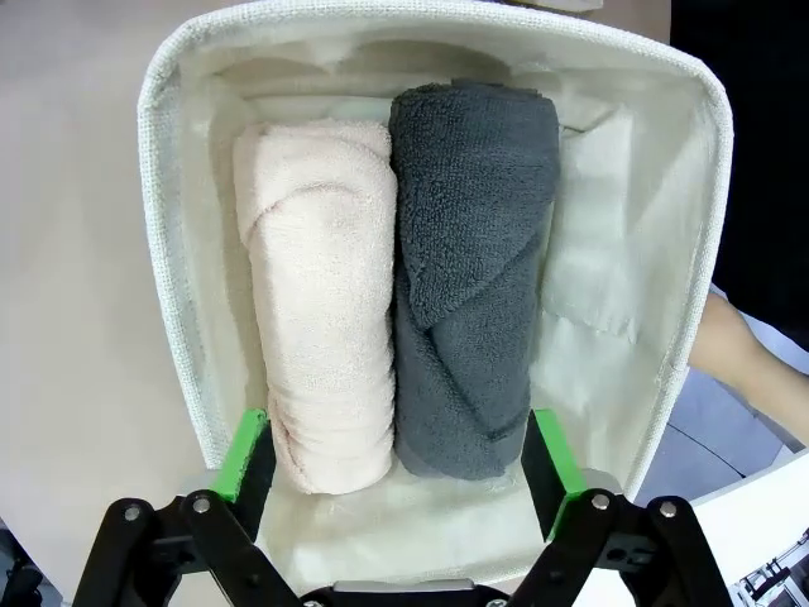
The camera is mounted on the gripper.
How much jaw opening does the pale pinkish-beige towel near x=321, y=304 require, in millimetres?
60
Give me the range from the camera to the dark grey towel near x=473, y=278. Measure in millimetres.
201
